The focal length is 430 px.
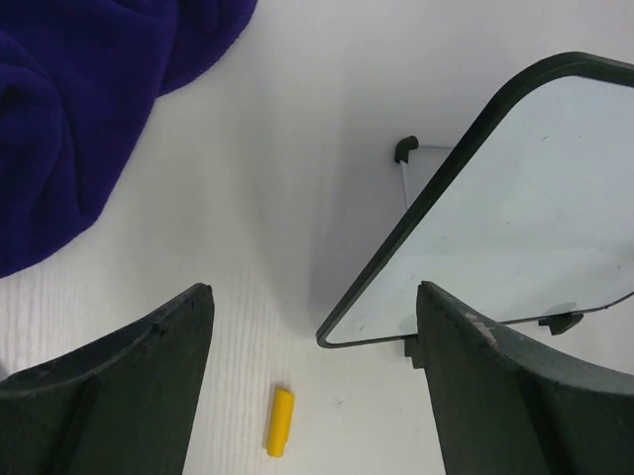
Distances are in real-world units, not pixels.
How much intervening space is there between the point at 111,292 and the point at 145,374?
0.171m

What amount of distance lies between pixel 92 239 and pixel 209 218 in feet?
0.217

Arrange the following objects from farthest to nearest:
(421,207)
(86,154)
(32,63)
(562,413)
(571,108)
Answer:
(86,154), (32,63), (421,207), (571,108), (562,413)

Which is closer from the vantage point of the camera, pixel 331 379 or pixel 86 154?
pixel 86 154

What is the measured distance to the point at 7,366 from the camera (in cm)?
21.8

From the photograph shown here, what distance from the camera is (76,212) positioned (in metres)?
0.226

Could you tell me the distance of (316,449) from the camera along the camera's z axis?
0.290 m

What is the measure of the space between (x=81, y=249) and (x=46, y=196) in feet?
0.115

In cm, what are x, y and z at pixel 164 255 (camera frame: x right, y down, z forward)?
(-9.0, 1.1, 25.4)

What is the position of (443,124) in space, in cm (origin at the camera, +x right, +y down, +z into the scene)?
(10.4, -9.4, 35.2)

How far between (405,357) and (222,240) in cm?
16.5

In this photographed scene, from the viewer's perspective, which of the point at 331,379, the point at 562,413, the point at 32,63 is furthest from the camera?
the point at 331,379

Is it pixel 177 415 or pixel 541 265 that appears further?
pixel 541 265

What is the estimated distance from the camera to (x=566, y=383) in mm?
62

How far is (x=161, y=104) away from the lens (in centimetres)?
25.7

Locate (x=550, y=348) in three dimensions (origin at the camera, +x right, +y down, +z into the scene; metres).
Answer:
(0.048, 0.023, 0.087)

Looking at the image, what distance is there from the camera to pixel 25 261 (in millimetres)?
219

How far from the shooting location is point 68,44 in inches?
8.64

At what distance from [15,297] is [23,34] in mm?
132

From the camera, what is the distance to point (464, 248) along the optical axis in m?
0.206

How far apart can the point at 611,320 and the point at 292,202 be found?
14.69 inches

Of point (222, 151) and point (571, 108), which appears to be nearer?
point (571, 108)

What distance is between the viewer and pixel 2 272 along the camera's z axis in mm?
215
